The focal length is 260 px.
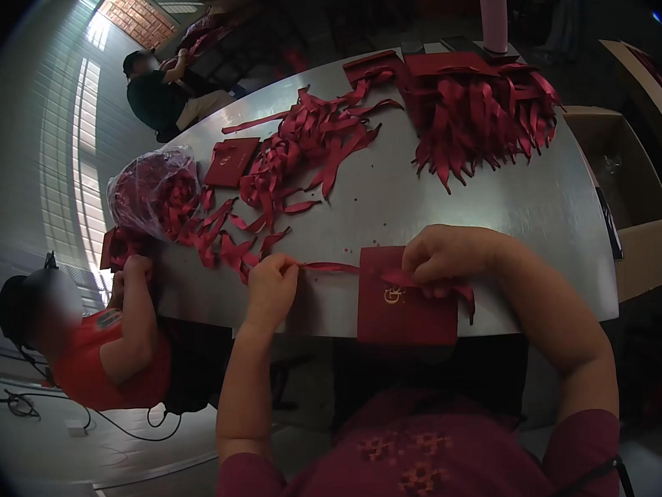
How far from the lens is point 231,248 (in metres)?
0.50

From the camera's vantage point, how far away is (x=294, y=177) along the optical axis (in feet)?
1.70

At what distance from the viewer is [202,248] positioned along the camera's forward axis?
0.54 m

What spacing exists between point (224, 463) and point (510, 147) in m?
0.65

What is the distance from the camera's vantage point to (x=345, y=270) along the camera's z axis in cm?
39.8

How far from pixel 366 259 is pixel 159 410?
78.0 cm

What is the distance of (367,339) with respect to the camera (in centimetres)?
34.9

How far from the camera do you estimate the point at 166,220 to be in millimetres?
599

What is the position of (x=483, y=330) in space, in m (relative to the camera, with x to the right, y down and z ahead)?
(0.246, 0.130, 0.351)

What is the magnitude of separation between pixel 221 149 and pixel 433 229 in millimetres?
571

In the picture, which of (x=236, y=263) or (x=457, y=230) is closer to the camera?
(x=457, y=230)

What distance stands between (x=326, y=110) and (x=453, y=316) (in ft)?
1.51

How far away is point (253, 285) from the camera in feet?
1.14

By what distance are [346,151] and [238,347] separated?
0.38 metres

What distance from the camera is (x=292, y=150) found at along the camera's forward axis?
0.48 metres

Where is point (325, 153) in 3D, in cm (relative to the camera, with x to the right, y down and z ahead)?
(-1.3, -18.5, 48.3)

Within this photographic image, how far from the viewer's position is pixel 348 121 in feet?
1.54

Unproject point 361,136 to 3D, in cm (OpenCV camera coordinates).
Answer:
(5.5, -21.1, 45.4)

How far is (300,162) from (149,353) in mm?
522
